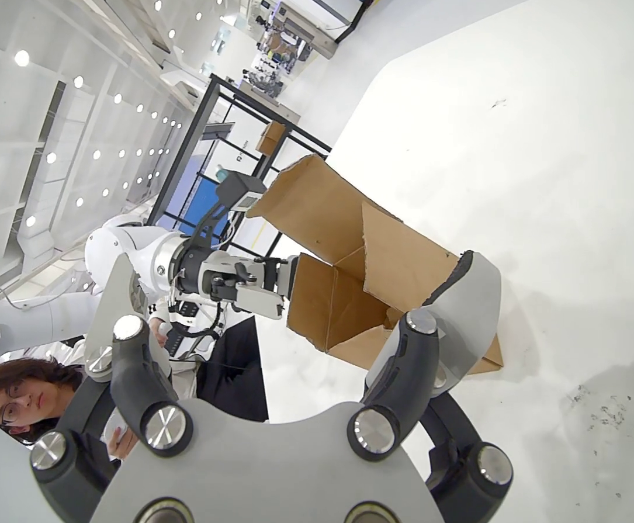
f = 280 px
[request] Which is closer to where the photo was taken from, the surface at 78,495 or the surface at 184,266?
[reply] surface at 78,495
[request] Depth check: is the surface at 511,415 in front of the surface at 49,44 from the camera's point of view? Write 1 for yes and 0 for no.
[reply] 1
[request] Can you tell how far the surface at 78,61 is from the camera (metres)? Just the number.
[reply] 3.2
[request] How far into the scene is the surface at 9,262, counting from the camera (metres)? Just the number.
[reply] 3.4
